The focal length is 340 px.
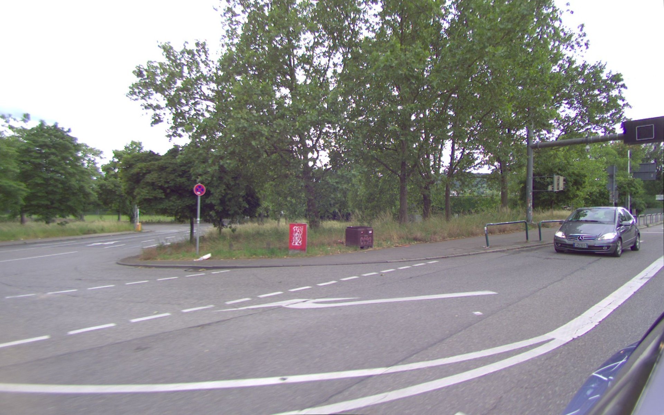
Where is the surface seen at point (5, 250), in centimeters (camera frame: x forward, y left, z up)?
(1984, 1859, -261)

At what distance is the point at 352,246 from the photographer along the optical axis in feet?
40.7

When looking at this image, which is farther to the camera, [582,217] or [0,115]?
[0,115]

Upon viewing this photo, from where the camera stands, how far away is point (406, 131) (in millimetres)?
14715

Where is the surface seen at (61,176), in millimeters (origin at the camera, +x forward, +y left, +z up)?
(36327, 28133, 2725)

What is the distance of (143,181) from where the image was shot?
15.9 metres

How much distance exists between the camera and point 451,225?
16.0 m

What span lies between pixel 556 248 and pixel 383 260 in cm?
711

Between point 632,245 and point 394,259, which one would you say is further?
point 632,245

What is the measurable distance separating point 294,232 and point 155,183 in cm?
791

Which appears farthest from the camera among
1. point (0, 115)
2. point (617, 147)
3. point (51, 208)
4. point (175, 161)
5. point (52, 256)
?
point (617, 147)

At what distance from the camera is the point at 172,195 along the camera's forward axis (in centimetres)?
1604

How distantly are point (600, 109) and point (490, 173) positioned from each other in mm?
9037

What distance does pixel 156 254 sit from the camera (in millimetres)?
14564

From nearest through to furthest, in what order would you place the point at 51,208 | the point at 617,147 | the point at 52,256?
the point at 52,256, the point at 51,208, the point at 617,147

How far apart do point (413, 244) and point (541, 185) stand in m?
20.3

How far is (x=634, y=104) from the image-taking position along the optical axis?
924 inches

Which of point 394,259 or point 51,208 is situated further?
point 51,208

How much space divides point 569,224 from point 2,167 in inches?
1489

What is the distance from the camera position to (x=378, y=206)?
1091 inches

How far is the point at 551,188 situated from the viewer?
22.1m

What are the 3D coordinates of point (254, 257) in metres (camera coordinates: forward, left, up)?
(11.53, 2.45, -1.73)

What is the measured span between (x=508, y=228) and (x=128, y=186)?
1994 cm
